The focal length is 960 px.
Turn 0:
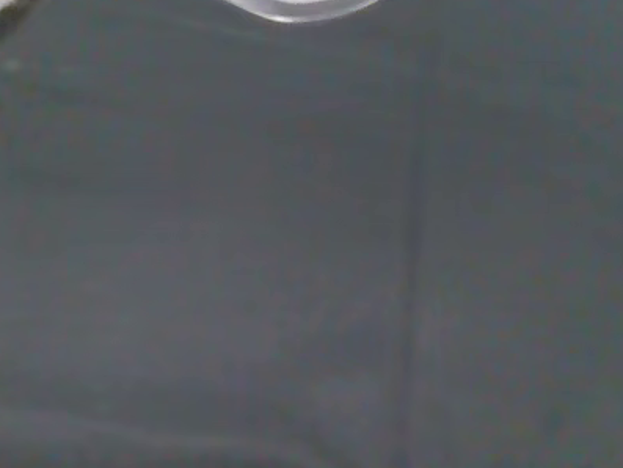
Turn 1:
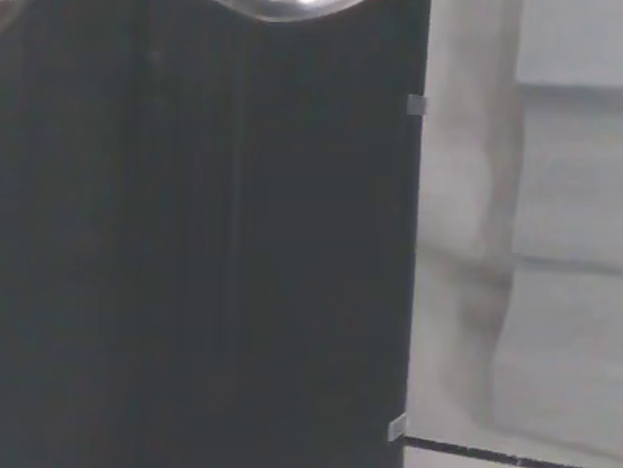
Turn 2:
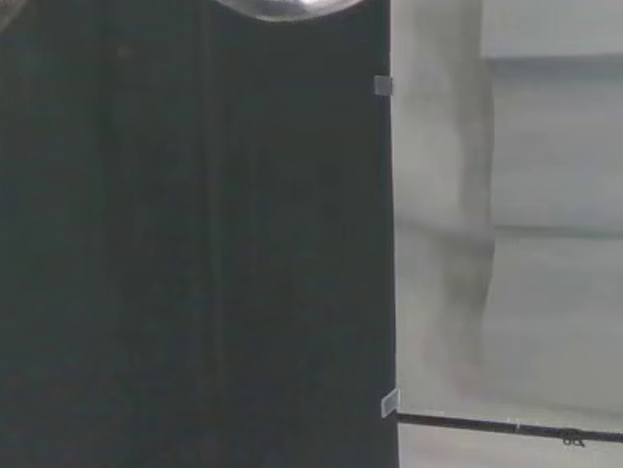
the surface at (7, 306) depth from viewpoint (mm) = 430
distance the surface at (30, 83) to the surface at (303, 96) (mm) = 285
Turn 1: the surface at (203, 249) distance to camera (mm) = 555
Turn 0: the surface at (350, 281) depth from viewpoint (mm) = 428
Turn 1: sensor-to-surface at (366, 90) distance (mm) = 735
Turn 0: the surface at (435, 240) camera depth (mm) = 461
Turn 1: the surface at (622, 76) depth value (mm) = 1117
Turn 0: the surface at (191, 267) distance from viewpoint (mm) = 417
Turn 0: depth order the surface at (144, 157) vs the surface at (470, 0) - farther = surface at (470, 0)
